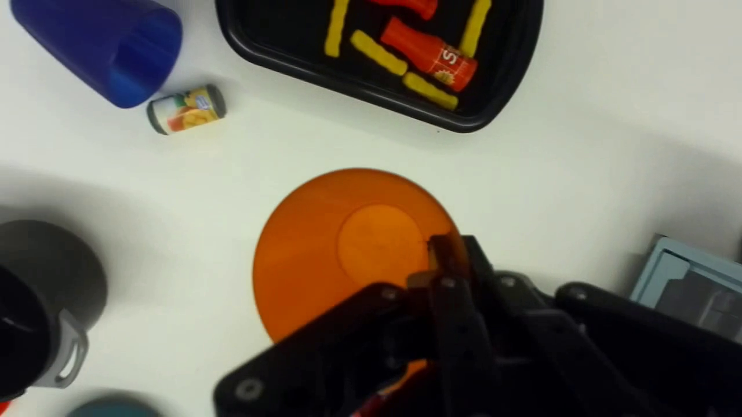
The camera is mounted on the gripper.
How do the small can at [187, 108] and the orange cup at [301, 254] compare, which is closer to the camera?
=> the orange cup
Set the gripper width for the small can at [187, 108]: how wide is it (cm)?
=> 2.7cm
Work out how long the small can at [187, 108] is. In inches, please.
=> 2.3in
